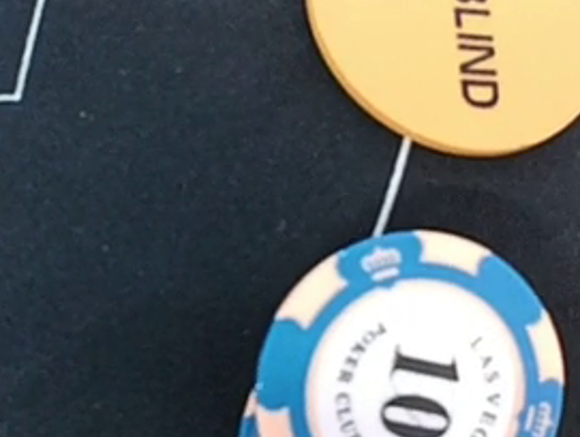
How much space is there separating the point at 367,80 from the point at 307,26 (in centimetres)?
1.2

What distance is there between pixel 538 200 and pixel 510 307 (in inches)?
0.96

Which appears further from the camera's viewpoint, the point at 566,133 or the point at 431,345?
the point at 566,133

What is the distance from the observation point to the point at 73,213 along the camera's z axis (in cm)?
9.7

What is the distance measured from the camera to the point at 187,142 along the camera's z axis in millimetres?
100

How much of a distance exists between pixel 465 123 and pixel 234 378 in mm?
48

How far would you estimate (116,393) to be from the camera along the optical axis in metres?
0.094

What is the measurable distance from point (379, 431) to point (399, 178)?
0.037m

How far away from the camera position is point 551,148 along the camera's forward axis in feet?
0.350

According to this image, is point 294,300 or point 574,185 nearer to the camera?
point 294,300

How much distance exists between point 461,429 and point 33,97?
73mm

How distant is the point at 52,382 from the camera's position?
3.67 inches

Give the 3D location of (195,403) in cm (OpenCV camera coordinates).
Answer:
(-1.3, 2.5, 9.5)

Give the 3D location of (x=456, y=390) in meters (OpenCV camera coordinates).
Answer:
(0.020, 0.021, 0.085)

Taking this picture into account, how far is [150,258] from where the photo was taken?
9.7 cm

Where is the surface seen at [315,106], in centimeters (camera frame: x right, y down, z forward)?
(0.4, -1.6, 10.3)

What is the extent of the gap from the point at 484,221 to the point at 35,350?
0.066 metres

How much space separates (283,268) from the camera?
0.099m

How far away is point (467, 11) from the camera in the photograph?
104mm

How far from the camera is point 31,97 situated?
9.8cm
